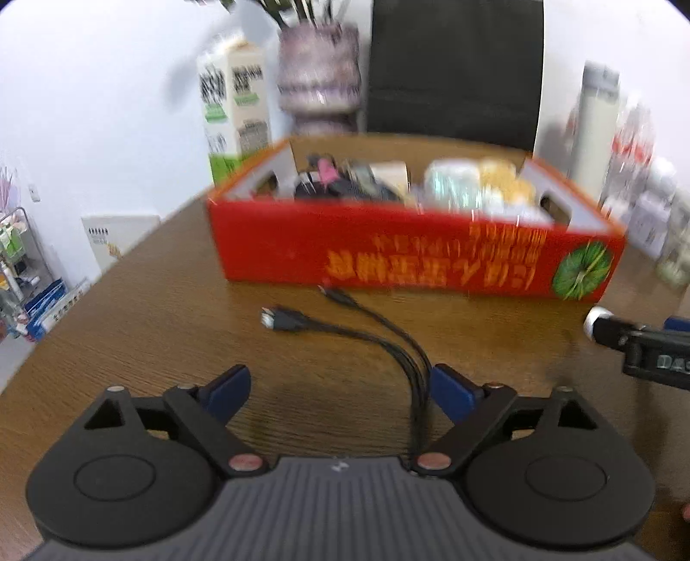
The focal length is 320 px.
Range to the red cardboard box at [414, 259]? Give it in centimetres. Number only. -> 21.2
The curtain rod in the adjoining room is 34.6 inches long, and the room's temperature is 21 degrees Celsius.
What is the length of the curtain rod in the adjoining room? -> The curtain rod in the adjoining room is 34.6 inches long.
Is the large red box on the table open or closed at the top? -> The box is open at the top, with various items visible inside.
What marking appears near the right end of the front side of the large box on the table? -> A round green design resembling a slice of fruit appears there.
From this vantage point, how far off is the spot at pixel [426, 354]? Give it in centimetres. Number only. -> 18.6
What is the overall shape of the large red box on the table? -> Rectangular
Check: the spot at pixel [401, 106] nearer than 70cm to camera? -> yes
